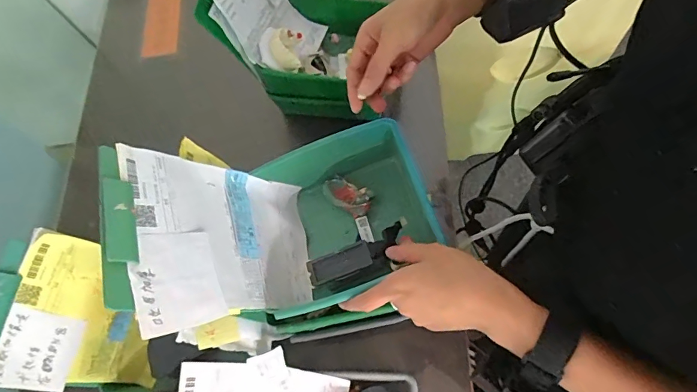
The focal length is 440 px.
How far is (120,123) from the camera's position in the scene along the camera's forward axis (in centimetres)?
73.6

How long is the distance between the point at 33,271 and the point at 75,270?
0.126ft

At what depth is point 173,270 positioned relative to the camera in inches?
13.74

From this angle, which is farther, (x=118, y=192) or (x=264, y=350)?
(x=264, y=350)

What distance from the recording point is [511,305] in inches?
12.77

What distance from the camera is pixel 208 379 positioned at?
40.9 centimetres

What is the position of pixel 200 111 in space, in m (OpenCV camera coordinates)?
(-0.271, -0.156, 0.803)

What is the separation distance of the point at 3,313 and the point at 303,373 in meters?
0.306

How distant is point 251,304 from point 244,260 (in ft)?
0.151

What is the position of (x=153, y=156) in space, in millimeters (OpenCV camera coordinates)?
(-173, -35, 388)

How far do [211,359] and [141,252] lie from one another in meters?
0.140

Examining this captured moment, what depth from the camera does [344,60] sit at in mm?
650

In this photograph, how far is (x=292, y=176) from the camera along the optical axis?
492 mm

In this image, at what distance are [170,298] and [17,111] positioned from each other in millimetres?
1453

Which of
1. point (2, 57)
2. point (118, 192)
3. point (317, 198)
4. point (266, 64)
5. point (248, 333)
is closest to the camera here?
point (118, 192)

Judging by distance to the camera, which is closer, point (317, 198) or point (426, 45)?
point (426, 45)

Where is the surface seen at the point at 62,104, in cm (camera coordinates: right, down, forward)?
(-95.9, -30.6, 146.6)

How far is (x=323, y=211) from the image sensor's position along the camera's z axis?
51.1cm

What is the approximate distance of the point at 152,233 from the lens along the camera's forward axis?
0.353m

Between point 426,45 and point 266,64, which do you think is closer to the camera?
point 426,45

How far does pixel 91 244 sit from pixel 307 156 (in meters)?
0.266

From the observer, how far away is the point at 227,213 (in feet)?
1.428

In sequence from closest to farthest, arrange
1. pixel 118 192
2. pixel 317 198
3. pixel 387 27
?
pixel 118 192 → pixel 387 27 → pixel 317 198
